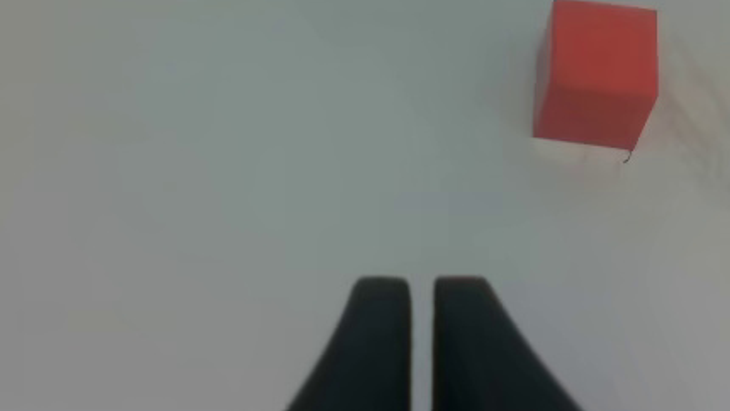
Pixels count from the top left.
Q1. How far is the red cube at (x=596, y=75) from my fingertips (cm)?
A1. It's 24.9 cm.

